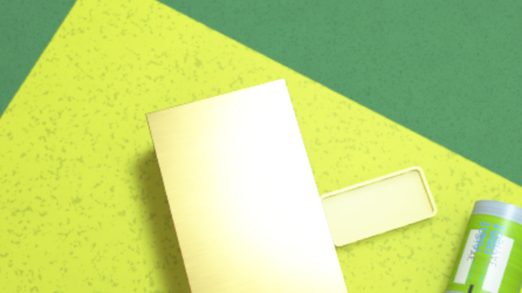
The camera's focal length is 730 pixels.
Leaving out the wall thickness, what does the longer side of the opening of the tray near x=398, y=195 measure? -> 4.3 inches
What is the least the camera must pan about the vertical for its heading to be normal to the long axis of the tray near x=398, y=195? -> 18 degrees
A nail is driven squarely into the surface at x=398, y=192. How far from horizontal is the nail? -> 90 degrees
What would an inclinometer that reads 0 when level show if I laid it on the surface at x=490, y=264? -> 15 degrees
